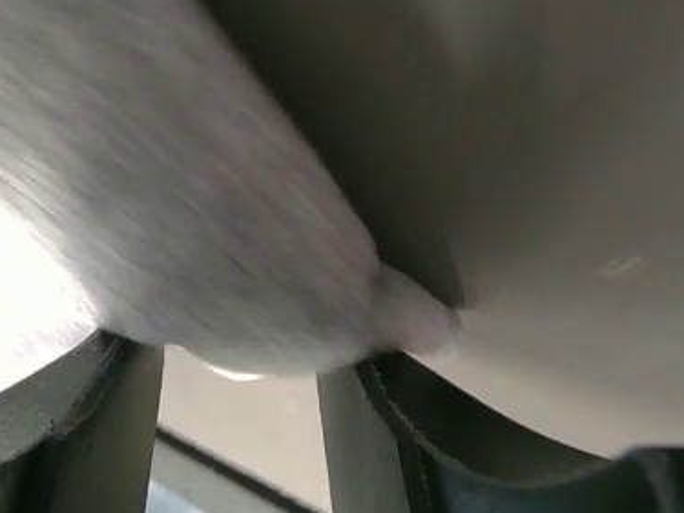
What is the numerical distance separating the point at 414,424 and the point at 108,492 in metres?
0.035

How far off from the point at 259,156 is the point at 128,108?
0.020 meters

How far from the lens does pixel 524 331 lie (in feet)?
0.406

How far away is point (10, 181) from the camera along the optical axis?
0.104 meters

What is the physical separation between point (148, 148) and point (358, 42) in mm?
33

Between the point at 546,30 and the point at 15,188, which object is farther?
the point at 15,188

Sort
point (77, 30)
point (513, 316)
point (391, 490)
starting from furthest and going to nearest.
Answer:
1. point (513, 316)
2. point (77, 30)
3. point (391, 490)

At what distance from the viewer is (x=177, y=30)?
95mm

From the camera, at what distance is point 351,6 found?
0.084 m

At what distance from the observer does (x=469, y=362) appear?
142mm

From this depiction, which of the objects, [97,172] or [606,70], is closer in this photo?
[606,70]

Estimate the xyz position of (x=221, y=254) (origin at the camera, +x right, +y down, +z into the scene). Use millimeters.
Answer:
(-18, 0, 106)

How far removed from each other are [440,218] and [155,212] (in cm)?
4.3

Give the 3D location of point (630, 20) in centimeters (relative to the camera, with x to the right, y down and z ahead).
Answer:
(2.7, -2.3, 7.0)

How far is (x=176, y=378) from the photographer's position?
28.0cm

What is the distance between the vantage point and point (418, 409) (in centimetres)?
8.8

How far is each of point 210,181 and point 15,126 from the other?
3.0cm

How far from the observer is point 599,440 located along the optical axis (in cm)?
14.2

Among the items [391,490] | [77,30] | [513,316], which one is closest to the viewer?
[391,490]

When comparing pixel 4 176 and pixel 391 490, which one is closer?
pixel 391 490

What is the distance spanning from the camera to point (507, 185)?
0.317 feet

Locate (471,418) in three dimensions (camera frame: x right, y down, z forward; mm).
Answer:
(15, 19, 86)

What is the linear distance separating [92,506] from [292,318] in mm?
45
